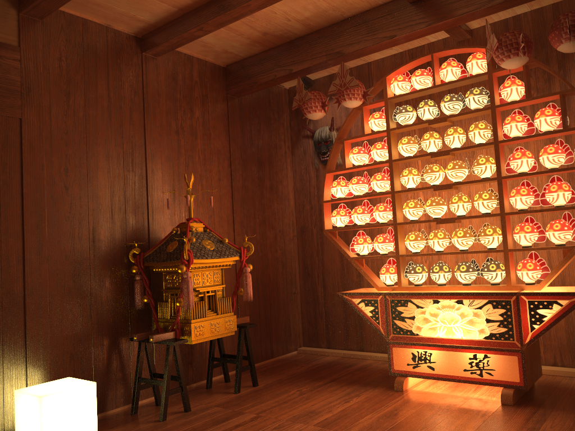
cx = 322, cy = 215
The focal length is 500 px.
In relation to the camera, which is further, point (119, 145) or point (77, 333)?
point (119, 145)

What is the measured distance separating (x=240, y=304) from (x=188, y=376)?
2.32 ft

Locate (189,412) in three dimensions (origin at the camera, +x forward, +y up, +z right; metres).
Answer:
(3.02, -1.20, -0.81)

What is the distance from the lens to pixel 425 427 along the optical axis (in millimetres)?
2513

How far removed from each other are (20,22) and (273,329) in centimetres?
291

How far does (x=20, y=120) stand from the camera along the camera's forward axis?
9.31 feet

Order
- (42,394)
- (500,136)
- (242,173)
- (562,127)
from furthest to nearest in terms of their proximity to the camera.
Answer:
(242,173)
(500,136)
(562,127)
(42,394)

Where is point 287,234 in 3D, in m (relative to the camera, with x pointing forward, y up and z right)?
(4.64, -0.18, -0.33)

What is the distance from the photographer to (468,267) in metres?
3.13

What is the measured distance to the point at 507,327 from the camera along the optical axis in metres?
2.85

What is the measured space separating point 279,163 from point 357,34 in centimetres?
158

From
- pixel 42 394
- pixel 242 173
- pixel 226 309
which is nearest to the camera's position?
pixel 42 394

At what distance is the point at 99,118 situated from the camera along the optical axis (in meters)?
3.23

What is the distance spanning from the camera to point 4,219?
107 inches

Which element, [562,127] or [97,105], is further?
[97,105]

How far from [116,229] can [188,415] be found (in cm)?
126

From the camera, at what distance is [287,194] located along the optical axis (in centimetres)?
470

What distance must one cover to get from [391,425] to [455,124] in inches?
90.2

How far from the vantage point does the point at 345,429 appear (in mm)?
2569

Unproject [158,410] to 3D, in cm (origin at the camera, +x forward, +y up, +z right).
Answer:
(309, -122, -102)

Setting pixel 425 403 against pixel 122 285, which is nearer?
pixel 425 403

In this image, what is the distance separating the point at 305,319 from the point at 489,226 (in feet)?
7.21

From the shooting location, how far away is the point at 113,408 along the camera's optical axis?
312 cm
